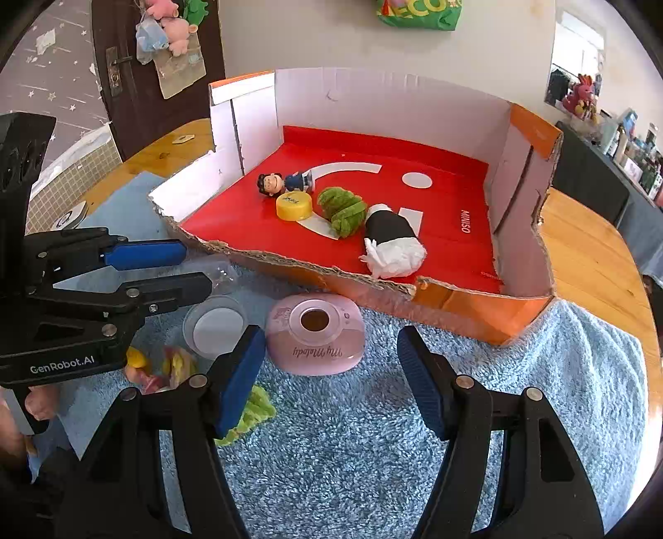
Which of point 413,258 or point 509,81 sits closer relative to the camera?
point 413,258

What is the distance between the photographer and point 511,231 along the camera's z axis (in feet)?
0.523

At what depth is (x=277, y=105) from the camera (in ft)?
0.874

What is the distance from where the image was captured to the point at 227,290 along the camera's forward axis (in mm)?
157

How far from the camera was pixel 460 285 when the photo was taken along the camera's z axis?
149mm

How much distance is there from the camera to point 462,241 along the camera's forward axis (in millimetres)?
179

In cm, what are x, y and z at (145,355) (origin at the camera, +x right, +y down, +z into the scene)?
(-11.9, 5.8, 12.6)

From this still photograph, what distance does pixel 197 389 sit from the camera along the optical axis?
66 mm

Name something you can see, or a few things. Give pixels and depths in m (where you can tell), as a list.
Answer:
- pink round case (315, 337): 0.107 m
- wooden worktop (593, 257)
- blue towel (552, 370)
- clear lidded container (216, 326)

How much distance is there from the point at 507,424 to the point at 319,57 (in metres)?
1.412

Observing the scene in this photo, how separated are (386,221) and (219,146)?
175mm

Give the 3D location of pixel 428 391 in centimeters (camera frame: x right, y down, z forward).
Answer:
(3.3, 4.2, 7.4)

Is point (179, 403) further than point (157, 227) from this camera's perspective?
No

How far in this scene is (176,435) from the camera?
4.7cm

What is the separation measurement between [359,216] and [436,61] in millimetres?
1108

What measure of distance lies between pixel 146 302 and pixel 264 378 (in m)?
0.071

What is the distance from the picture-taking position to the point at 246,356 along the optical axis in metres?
0.089
